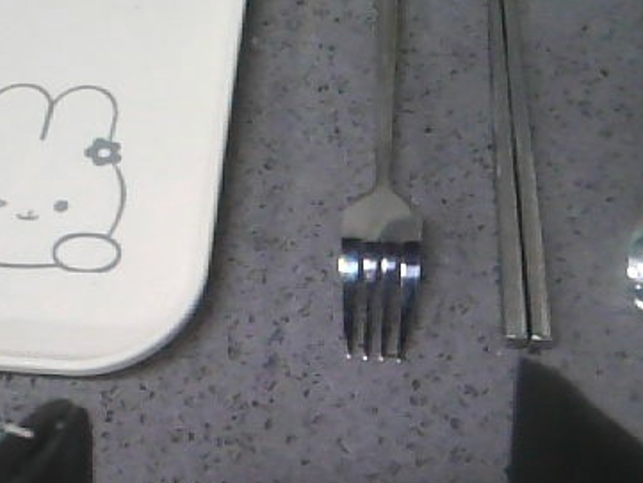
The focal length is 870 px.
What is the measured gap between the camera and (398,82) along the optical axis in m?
0.303

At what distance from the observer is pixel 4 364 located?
0.777ft

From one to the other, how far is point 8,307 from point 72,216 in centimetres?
3.4

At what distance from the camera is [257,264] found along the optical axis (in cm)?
26.7

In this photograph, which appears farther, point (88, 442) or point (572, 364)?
point (572, 364)

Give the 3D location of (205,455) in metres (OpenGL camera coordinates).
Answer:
(-0.031, -0.058, -0.238)

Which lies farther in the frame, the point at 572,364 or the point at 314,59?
the point at 314,59

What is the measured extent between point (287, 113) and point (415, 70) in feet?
0.158

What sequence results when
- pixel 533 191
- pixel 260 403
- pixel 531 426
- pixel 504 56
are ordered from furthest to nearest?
pixel 504 56
pixel 533 191
pixel 260 403
pixel 531 426

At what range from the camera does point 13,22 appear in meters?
0.312

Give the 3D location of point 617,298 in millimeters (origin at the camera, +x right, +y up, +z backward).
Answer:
(87, -17, -263)

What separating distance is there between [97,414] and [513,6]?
0.662 ft

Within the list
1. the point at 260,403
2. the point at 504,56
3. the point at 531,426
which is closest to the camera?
the point at 531,426

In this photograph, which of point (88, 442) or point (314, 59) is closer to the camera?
point (88, 442)

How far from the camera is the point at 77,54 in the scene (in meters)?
0.305

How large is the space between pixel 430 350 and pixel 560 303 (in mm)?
42

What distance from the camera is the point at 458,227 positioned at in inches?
10.82

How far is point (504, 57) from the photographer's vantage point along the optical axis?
12.06 inches

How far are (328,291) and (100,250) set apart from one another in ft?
0.232

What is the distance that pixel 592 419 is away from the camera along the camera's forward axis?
10.3cm

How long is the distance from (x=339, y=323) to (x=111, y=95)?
113mm

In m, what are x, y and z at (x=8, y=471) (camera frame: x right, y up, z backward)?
(-0.033, -0.024, -0.091)

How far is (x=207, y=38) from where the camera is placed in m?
0.309
